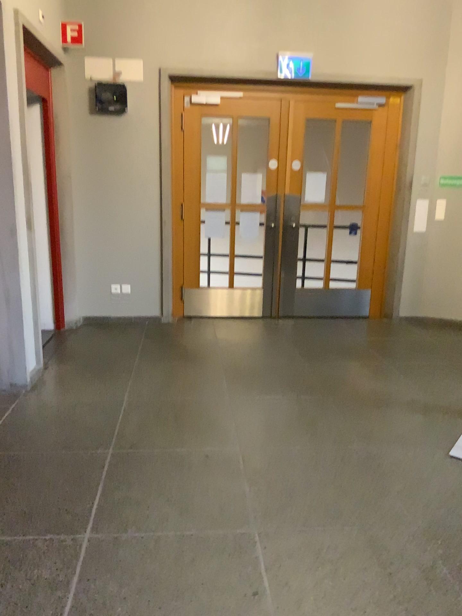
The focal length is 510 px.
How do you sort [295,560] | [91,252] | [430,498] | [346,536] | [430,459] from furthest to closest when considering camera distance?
[91,252] > [430,459] > [430,498] > [346,536] > [295,560]

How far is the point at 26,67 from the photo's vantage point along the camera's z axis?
13.7 feet

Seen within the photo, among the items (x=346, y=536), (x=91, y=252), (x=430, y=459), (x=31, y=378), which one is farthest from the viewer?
(x=91, y=252)

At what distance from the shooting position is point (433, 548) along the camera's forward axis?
80.8 inches

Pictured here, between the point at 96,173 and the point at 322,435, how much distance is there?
130 inches

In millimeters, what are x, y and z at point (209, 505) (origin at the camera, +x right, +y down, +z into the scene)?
(-93, 914, 2279)

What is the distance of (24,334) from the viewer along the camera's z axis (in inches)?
134

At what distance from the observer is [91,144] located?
4.80 m

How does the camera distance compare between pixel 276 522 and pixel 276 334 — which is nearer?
pixel 276 522

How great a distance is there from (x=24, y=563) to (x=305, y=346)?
3.10 metres

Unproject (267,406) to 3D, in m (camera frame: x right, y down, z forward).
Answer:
(0.24, 0.68, 3.30)

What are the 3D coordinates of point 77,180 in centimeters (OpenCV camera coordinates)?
(-144, -114, 480)

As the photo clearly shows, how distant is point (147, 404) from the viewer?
3.27 meters

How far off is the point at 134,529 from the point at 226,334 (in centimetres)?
288

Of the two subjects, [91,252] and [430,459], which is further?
[91,252]

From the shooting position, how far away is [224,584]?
1792 mm

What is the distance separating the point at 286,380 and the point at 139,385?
106 cm

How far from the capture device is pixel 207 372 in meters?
3.84

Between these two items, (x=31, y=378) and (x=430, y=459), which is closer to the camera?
(x=430, y=459)

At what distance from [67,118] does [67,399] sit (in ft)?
8.93

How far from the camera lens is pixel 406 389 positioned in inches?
144

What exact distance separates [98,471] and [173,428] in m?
0.57

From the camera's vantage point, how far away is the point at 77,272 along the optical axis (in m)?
4.91
